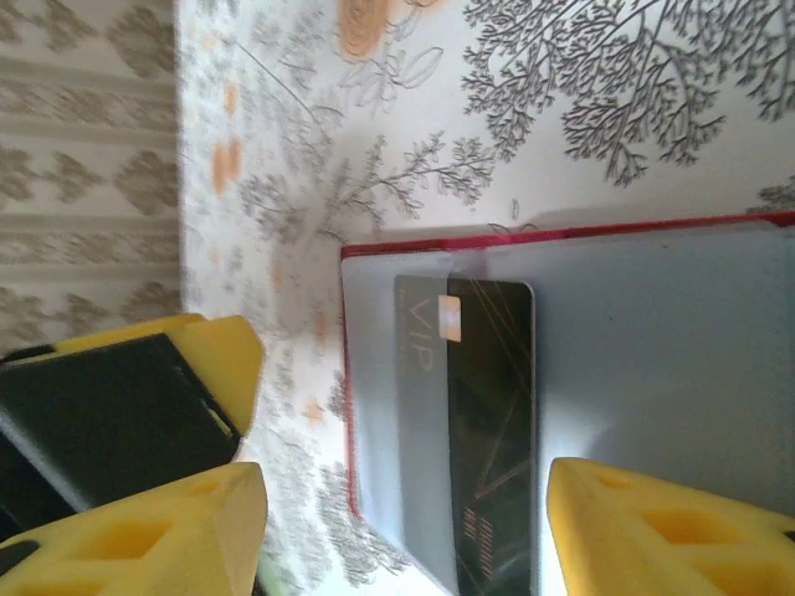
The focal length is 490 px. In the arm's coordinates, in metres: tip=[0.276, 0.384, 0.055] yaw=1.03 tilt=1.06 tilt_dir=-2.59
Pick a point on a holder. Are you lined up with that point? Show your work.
Holder: pixel (621, 231)
Where the gripper would land if lowered straight down: (520, 450)
Error right in the picture ≈ 0.020 m
Error up in the picture ≈ 0.048 m
Picture right, in the arm's axes = (cos(yaw), sin(yaw)) = (cos(1.03), sin(1.03)) = (0.515, 0.857)
Picture up, in the arm's axes = (-sin(yaw), cos(yaw)) = (-0.857, 0.515)
Move = error right * picture right + error up * picture up = 0.020 * (0.515, 0.857) + 0.048 * (-0.857, 0.515) = (-0.031, 0.042) m
Goal = tip + move = (0.276, 0.384) + (-0.031, 0.042) = (0.245, 0.426) m
Distance to move = sqrt((-0.031)^2 + 0.042^2) = 0.052 m
Lined up (within 0.02 m)? 0.052 >= 0.02, so no
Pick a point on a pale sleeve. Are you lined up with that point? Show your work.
Pale sleeve: pixel (385, 410)
Where the gripper would land if lowered straight down: (520, 450)
Error right in the picture ≈ -0.060 m
Error up in the picture ≈ -0.002 m
Picture right, in the arm's axes = (cos(yaw), sin(yaw)) = (cos(1.03), sin(1.03)) = (0.515, 0.857)
Picture up, in the arm's axes = (-sin(yaw), cos(yaw)) = (-0.857, 0.515)
Move = error right * picture right + error up * picture up = -0.060 * (0.515, 0.857) + (-0.002) * (-0.857, 0.515) = (-0.029, -0.052) m
Goal = tip + move = (0.276, 0.384) + (-0.029, -0.052) = (0.247, 0.332) m
Distance to move = sqrt((-0.029)^2 + (-0.052)^2) = 0.060 m
Lined up (within 0.02 m)? 0.060 >= 0.02, so no
